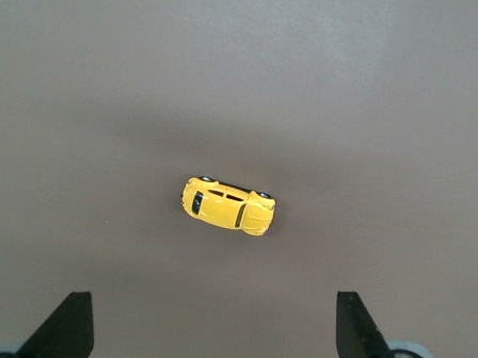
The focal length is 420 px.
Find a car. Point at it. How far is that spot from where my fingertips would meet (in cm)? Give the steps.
Where the fingertips would meet: at (216, 299), depth ≈ 16.4 cm
Car: at (229, 206), depth ≈ 45.2 cm
Ahead = object depth - fingertip depth = 45.2 - 16.4 = 28.8 cm
Right of the fingertips ≈ -0.3 cm
Down from the fingertips ≈ 0.7 cm
Distance = √(ahead² + right² + down²) = √(28.8² + (-0.3)² + 0.7²) = 28.8 cm
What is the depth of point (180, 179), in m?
0.485
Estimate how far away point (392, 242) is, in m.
0.488
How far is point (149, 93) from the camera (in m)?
0.469
